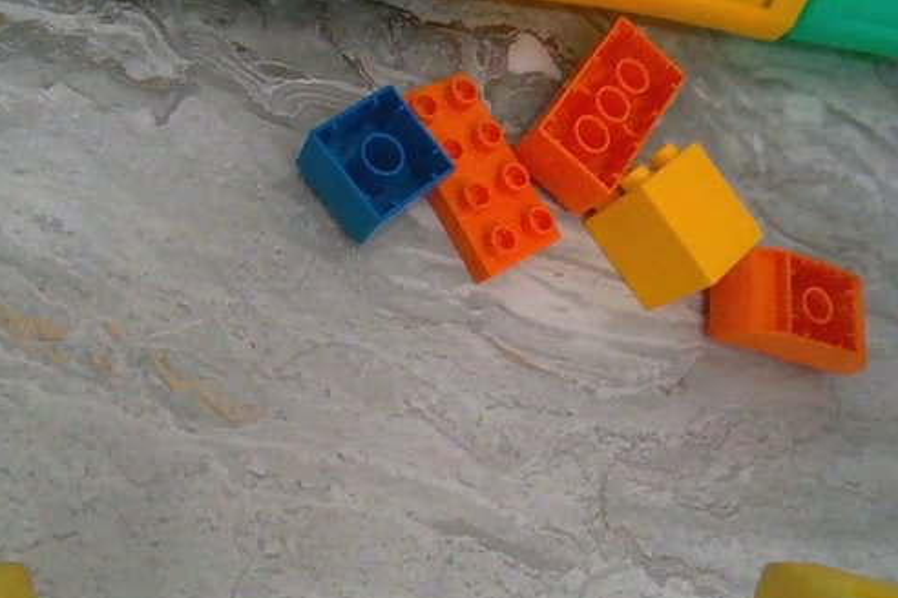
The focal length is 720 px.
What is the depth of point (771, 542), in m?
0.24
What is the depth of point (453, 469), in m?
0.21
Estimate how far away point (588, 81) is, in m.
0.24
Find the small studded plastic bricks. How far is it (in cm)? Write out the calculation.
Position in the image: (493, 179)
Edge pixels: (420, 88), (521, 260)
Size in the image = √((521 - 420)² + (260 - 88)²) = 199 px
Actual size ≈ 6.1 cm
Depth = focal length · actual size / size in the image = 720 · 6.1 / 199 = 22.1 cm
